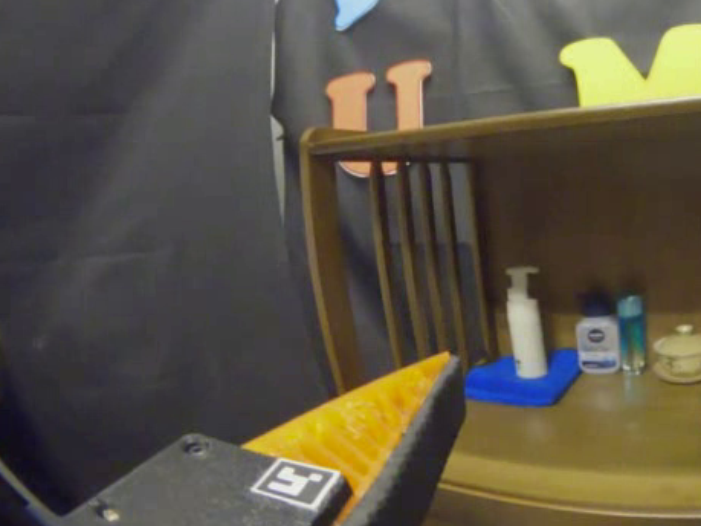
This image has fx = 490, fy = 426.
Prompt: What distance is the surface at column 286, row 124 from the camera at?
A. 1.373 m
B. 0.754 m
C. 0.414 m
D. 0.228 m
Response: A. 1.373 m

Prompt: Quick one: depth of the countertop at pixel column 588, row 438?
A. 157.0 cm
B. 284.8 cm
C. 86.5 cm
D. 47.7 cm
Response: D. 47.7 cm

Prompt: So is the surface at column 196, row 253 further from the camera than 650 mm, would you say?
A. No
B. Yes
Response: B. Yes

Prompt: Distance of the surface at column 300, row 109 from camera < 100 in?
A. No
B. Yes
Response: B. Yes

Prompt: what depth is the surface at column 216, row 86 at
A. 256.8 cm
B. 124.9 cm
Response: B. 124.9 cm

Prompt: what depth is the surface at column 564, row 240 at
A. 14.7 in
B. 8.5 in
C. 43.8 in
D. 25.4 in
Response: D. 25.4 in

